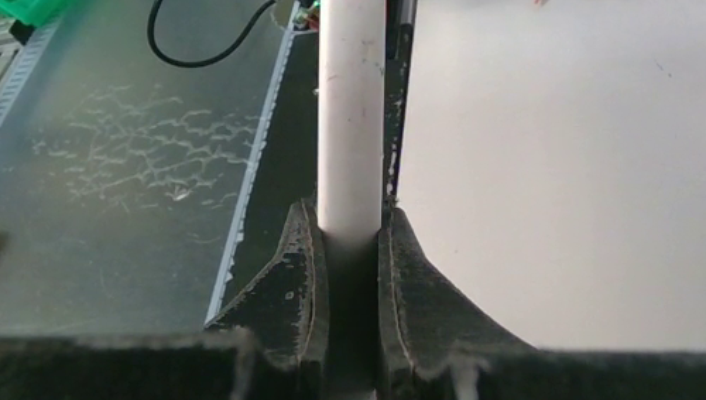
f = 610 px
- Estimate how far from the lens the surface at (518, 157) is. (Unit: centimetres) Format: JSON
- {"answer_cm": 43.2}
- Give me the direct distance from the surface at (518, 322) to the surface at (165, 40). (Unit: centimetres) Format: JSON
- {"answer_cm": 47.8}
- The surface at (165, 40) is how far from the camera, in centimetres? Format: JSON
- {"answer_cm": 64.9}
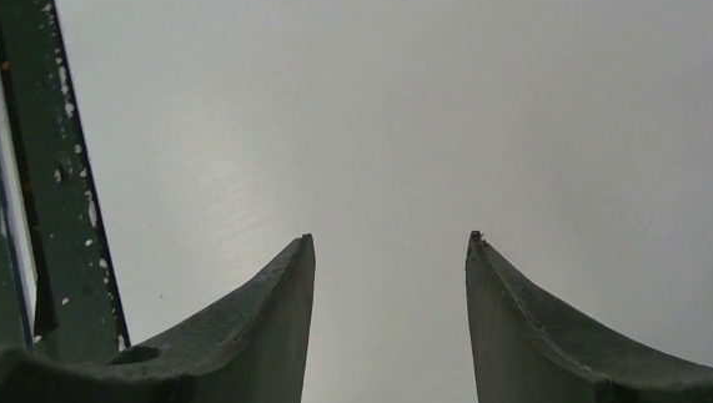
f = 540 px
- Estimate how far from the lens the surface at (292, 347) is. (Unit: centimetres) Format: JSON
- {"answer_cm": 11.6}
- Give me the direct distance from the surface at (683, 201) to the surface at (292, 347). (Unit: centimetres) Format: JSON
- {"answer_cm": 24.9}
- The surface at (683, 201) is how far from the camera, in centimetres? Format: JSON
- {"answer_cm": 27.5}
